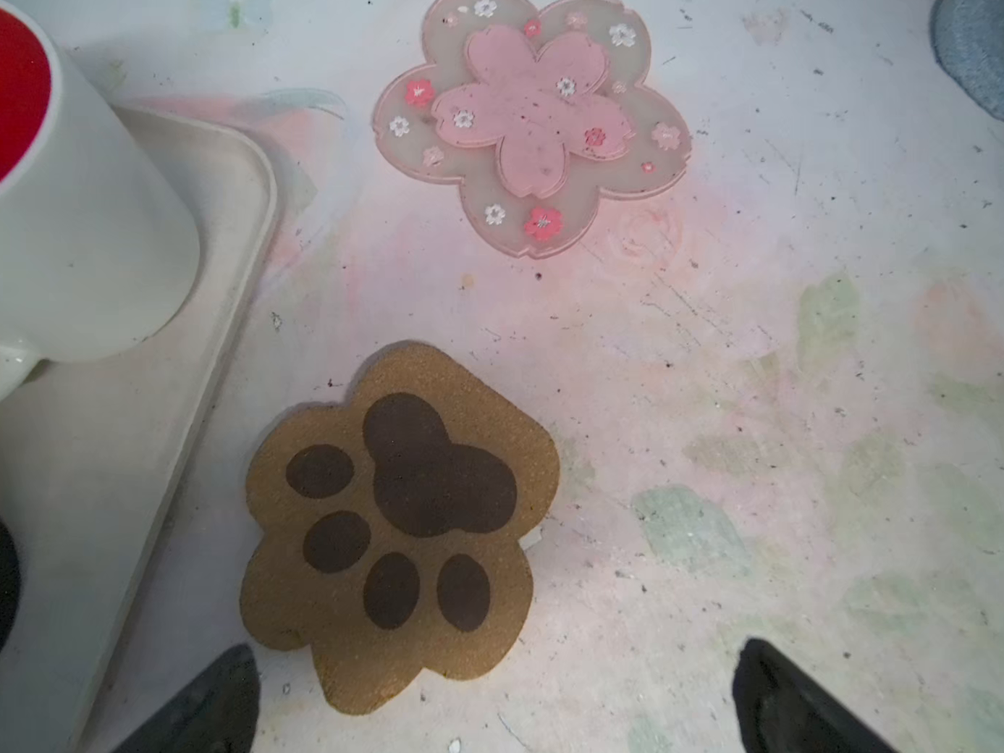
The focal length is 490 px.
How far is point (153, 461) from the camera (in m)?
0.19
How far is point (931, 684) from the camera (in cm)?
18.7
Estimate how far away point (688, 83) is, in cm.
25.4
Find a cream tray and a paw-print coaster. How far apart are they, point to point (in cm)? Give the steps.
Cream tray: at (119, 448), depth ~ 18.8 cm
Paw-print coaster: at (402, 531), depth ~ 18.8 cm
Gap across the image ~ 11.3 cm
Depth gap = 18.8 - 18.8 = 0.0 cm
Straight-line distance = sqrt(gap across the image**2 + depth gap**2) = sqrt(11.3**2 + 0.0**2) = 11.3 cm
